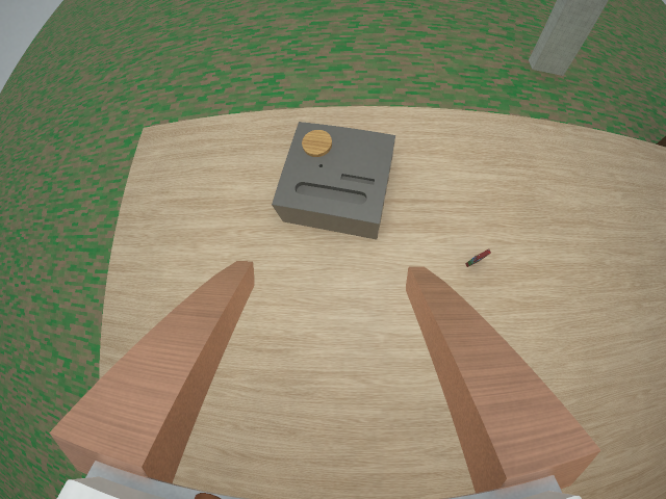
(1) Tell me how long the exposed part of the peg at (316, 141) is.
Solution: 7 millimeters.
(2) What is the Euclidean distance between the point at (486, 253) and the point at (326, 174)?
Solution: 234 millimeters.
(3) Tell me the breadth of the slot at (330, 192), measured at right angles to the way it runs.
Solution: 18 millimeters.
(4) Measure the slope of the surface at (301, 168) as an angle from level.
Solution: 0°.
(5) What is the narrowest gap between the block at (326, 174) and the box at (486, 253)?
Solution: 132 millimeters.
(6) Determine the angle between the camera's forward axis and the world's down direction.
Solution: 16°.
